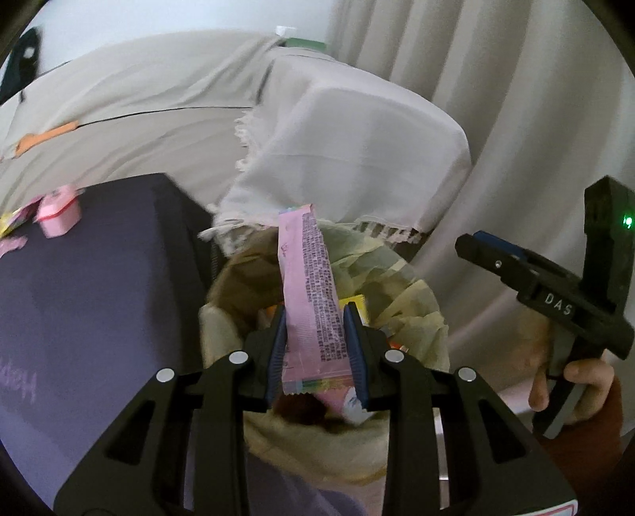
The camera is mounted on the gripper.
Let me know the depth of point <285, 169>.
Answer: approx. 28.3 centimeters
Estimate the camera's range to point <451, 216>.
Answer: approx. 37.7 centimeters
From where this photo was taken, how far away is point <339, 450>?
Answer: approx. 11.5 centimeters
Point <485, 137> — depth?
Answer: approx. 30.3 centimeters
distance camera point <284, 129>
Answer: approx. 25.3 centimeters
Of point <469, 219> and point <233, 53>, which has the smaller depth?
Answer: point <469, 219>
